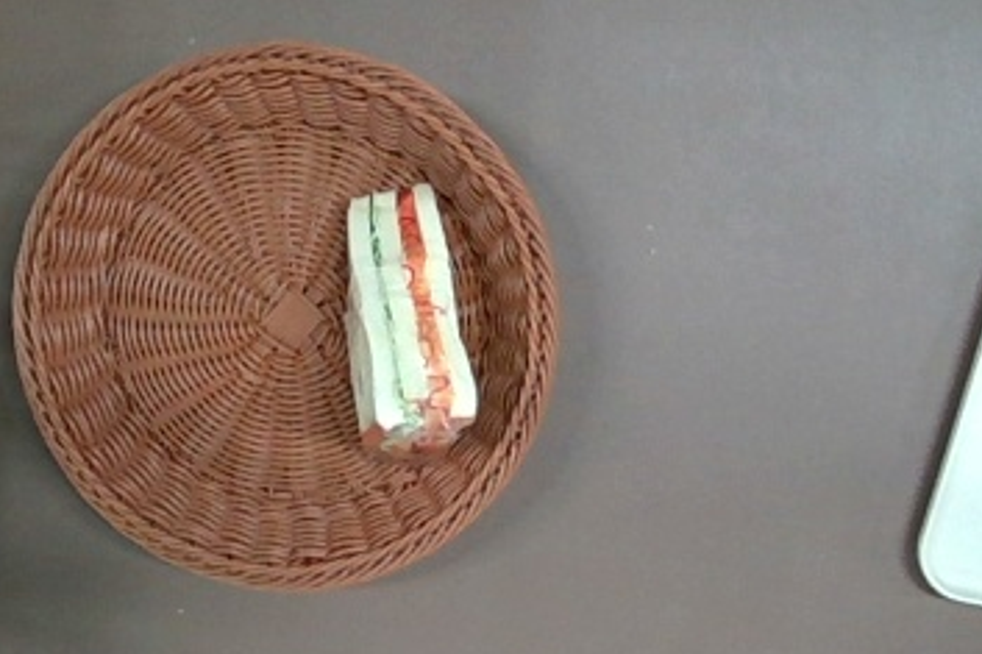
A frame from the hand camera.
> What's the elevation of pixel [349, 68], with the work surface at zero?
Its height is 4.9 centimeters.
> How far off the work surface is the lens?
It's 62.9 centimeters up.
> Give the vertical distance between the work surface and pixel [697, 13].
Its height is 0.0 centimeters.
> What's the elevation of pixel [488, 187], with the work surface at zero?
Its height is 4.7 centimeters.
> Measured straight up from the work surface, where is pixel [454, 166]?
It's 3.9 centimeters up.
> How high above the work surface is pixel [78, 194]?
It's 4.1 centimeters up.
